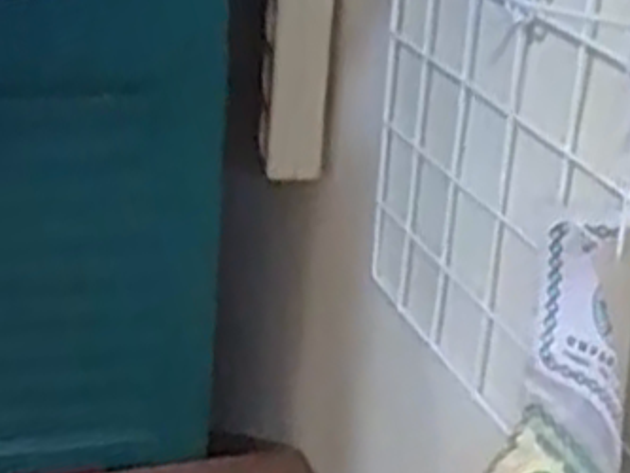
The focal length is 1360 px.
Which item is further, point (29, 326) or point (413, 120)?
point (29, 326)

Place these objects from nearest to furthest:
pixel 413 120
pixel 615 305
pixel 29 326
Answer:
1. pixel 615 305
2. pixel 413 120
3. pixel 29 326

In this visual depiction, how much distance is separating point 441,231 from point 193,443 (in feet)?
1.048

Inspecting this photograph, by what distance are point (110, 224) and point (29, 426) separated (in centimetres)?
16.7

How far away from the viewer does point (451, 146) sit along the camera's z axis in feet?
2.708

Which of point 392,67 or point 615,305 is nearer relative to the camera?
point 615,305

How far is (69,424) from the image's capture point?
102.6cm

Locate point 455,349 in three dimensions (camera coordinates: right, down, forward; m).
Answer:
(0.086, 0.069, 0.837)

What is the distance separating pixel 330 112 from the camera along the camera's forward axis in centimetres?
103.8

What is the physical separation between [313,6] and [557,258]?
1.364 feet

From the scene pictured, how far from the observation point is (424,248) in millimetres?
862

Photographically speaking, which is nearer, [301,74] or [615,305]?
[615,305]

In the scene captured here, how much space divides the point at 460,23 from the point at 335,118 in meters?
0.234

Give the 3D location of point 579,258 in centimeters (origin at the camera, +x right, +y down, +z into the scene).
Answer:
(12.5, 1.0, 64.0)

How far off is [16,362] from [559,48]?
0.497 metres

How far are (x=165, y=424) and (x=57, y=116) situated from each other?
270mm

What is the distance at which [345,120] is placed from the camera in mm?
1016

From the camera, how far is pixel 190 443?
3.492 ft

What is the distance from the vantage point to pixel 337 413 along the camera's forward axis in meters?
1.122

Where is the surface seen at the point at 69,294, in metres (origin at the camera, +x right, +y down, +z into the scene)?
(-0.177, 0.041, 0.982)

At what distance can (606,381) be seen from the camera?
66.1cm

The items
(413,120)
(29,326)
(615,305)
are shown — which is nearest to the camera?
(615,305)

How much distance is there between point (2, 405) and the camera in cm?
100.9
